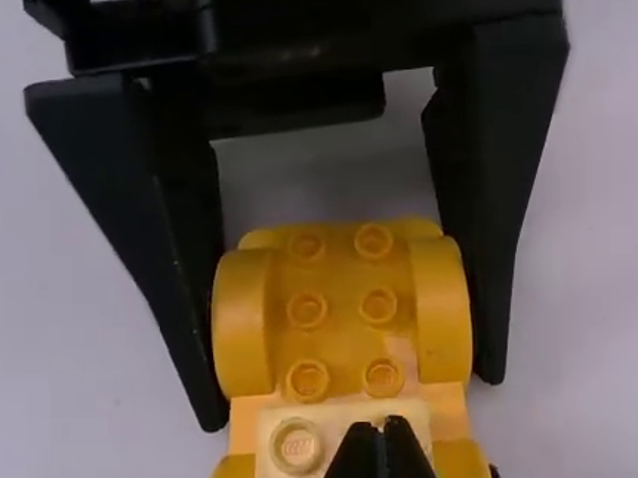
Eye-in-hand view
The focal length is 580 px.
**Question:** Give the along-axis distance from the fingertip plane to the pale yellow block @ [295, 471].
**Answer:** 6 millimeters

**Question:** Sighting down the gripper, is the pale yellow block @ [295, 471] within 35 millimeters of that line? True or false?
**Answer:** true

